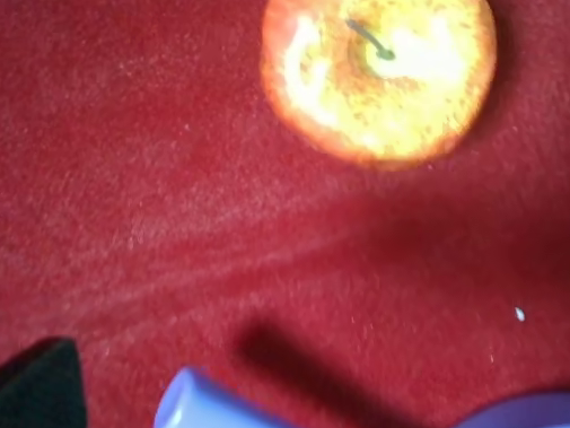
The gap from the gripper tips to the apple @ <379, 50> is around 0.105 meters.
